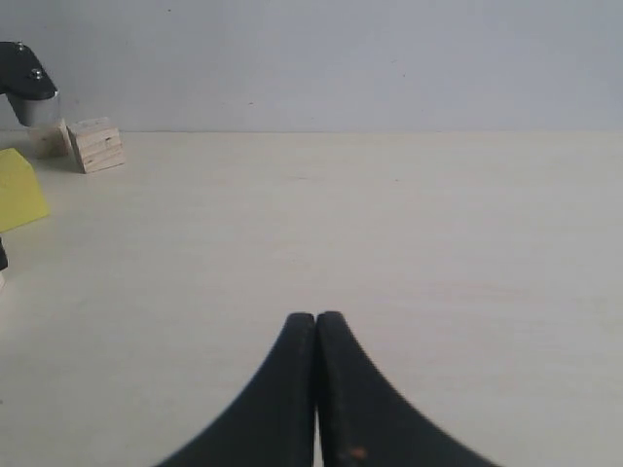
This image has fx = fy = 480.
What's the depth of the spot at pixel (318, 295) in this frame? Answer in millimeters. Tell me briefly.
It's roughly 397 millimeters from the lens.
Which lies at a shorter distance from the camera: the yellow cube seen at (18, 190) or the spot at pixel (164, 436)? Tell me briefly.
Should be the spot at pixel (164, 436).
Depth check: is the spot at pixel (499, 443) in front of the spot at pixel (112, 94) from the camera's point of view? Write 1 for yes and 0 for no.
1
what depth is the spot at pixel (227, 401) at
Answer in millimeters. Tell me briefly.
I'd estimate 313 millimeters.
Compared with the spot at pixel (357, 164), is the spot at pixel (466, 266) farther from the camera? Write 1 for yes and 0 for no.
0
